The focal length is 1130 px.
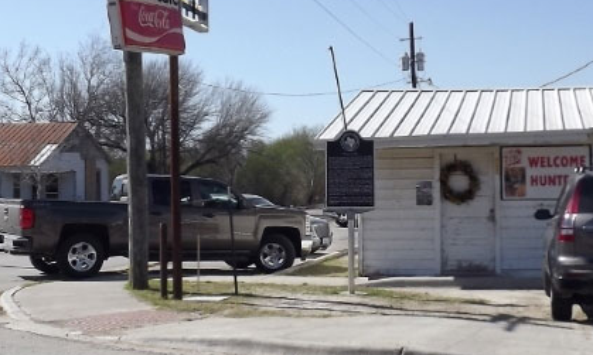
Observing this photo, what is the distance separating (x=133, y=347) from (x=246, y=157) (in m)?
45.8

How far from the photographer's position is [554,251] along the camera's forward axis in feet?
41.1

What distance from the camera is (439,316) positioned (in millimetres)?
13081

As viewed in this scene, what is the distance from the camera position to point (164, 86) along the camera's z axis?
53.8 metres

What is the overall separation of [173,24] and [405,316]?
530 cm

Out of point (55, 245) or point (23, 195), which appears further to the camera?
point (23, 195)

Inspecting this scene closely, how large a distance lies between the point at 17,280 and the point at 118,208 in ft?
7.78

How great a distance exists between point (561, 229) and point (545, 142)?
594 cm

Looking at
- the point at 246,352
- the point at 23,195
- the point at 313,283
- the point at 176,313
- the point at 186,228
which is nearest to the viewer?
the point at 246,352

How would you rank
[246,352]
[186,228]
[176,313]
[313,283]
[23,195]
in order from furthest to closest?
[23,195] > [186,228] > [313,283] > [176,313] > [246,352]

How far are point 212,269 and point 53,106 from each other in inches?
1496

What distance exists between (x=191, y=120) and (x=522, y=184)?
37229mm

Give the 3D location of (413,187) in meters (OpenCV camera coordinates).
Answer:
(1.94, 0.16, 18.57)

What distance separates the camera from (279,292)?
1592cm

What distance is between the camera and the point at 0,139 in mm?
46382

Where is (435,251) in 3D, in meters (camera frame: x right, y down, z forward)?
(2.27, 1.21, 18.44)

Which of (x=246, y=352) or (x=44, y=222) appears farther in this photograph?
(x=44, y=222)

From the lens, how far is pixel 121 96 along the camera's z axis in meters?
55.3

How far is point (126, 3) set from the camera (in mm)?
14746

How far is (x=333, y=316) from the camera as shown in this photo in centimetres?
1312

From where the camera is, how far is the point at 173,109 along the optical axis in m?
15.1

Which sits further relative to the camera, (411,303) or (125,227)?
(125,227)

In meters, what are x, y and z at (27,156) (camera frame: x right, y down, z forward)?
(-10.37, -0.83, 44.05)
